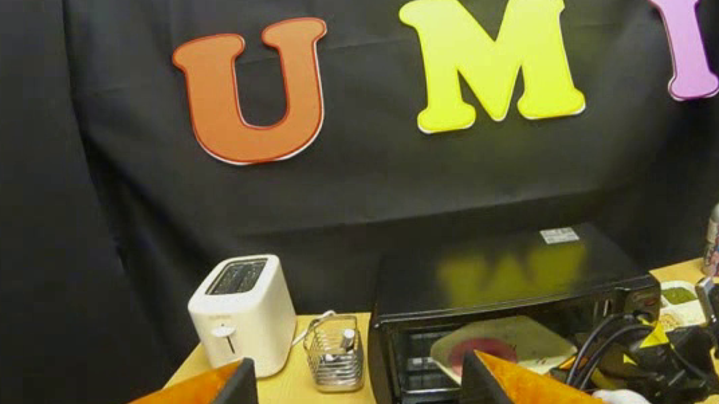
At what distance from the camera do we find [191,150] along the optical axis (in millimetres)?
751

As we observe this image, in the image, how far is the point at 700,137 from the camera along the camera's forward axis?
0.681 m

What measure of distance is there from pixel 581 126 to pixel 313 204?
0.524 m

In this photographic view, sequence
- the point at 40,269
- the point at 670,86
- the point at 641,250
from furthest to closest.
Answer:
1. the point at 641,250
2. the point at 670,86
3. the point at 40,269

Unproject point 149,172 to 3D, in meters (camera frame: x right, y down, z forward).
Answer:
(-0.402, -0.060, 0.749)

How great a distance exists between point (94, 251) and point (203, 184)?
269mm

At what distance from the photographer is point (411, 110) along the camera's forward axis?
2.427ft

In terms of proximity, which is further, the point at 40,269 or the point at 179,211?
the point at 179,211

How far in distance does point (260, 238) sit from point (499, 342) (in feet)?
1.553

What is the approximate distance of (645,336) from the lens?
0.323 m

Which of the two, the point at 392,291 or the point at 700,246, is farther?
the point at 700,246

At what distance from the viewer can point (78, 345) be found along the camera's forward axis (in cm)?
63.6

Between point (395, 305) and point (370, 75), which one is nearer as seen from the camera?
point (395, 305)

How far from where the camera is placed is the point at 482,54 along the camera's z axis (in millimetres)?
713

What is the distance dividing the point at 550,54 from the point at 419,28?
0.837 feet

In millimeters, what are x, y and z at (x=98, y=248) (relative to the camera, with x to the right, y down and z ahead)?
(-506, 109, 718)

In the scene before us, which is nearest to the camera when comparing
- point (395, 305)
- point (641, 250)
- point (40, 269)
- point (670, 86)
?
point (395, 305)

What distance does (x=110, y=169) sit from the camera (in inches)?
29.65

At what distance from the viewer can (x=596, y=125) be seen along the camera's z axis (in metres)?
0.704

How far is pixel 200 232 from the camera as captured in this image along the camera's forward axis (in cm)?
78.3

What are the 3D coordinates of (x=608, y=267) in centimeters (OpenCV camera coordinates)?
(27.6, 8.6, 41.5)

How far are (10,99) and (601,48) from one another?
43.20 inches

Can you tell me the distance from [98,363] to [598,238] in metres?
0.893
